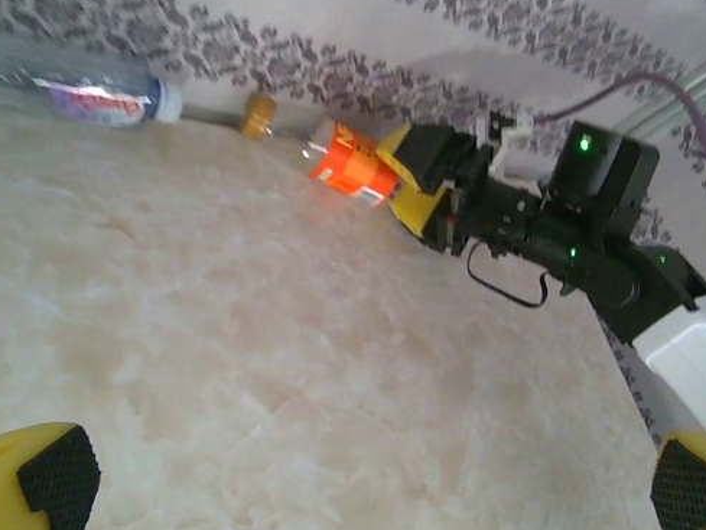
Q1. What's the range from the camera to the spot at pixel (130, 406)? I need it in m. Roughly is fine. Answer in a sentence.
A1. The estimated depth of the spot at pixel (130, 406) from the camera is 0.36 meters.

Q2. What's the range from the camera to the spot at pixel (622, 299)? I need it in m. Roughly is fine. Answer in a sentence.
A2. The estimated depth of the spot at pixel (622, 299) from the camera is 0.40 meters.

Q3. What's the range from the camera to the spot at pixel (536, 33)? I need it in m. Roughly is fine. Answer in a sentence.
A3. The estimated depth of the spot at pixel (536, 33) from the camera is 0.55 meters.

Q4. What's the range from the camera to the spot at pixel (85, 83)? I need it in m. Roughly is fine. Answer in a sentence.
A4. The estimated depth of the spot at pixel (85, 83) from the camera is 0.40 meters.

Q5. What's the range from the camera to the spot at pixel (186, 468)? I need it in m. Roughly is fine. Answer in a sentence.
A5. The estimated depth of the spot at pixel (186, 468) from the camera is 0.37 meters.

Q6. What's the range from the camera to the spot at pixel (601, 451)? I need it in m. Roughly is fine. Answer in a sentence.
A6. The estimated depth of the spot at pixel (601, 451) from the camera is 0.62 meters.

